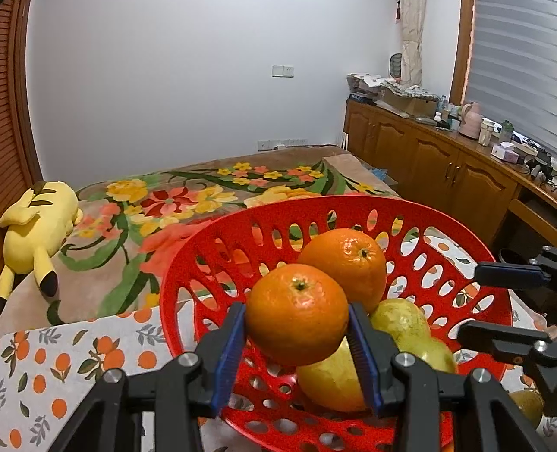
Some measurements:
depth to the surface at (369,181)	46.3 inches.
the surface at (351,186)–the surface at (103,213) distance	40.6 inches.
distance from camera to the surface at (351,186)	44.2 inches.
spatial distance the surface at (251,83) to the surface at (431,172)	54.5 inches.
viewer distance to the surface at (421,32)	56.7 inches.
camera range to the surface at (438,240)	14.3 inches.
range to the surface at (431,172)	55.2 inches.
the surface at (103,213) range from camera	33.8 inches.
